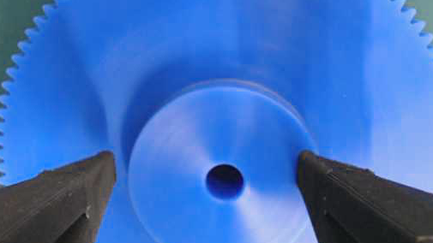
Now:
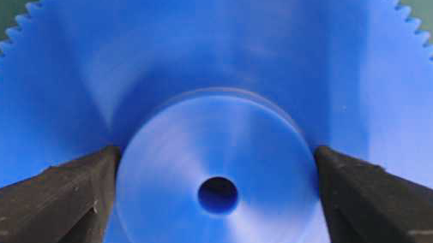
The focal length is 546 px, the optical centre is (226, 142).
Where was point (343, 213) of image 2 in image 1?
on the gripper
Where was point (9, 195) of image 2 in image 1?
on the gripper
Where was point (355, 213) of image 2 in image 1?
on the gripper
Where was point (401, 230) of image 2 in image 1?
on the gripper
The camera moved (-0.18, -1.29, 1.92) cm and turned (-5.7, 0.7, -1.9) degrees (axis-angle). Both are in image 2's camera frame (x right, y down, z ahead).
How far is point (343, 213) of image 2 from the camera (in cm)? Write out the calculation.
Match in image 1: it moves with the camera, so can't triangulate
Depth ≈ 13.3 cm
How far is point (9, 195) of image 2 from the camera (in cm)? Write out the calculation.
Match in image 1: it moves with the camera, so can't triangulate
Depth ≈ 11.8 cm
